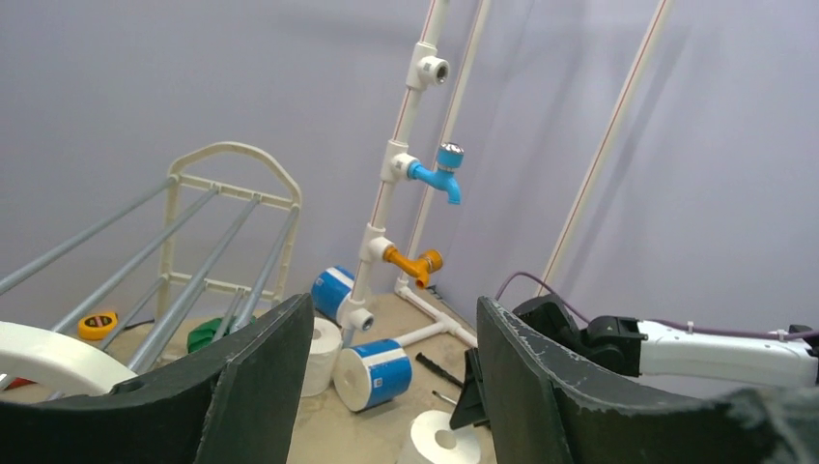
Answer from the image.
Q1. If you stood opposite the camera facing the lens, which side is the yellow tape measure on, left or right?
A1. right

Q2. Suppose the yellow tape measure is pushed on its left side, camera view. Does it slide toward the white roll at [438, 445]?
A2. yes

Q3. In a y-up frame laid over the photo, is the y component of the offset vector from the blue-white roll at [374, 366] toward the white roll at [438, 445] positive or negative?
A3. negative

